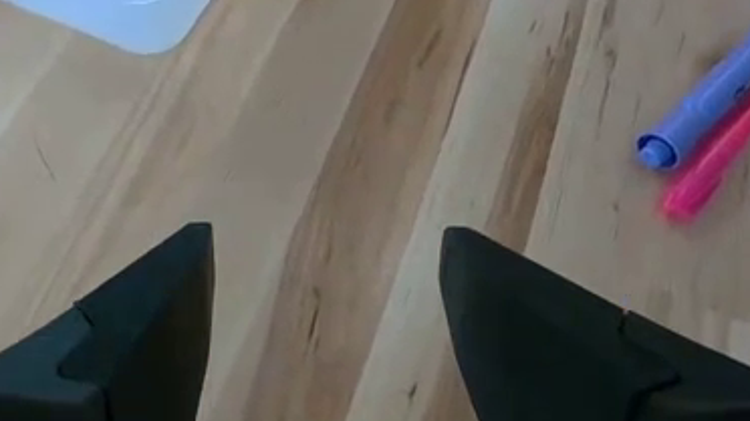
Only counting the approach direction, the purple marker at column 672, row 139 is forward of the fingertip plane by fifteen centimetres.
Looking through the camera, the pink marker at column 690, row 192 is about twenty-six centimetres away.
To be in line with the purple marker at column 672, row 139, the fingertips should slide fifteen centimetres right.
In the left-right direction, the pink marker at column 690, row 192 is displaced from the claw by fifteen centimetres right.
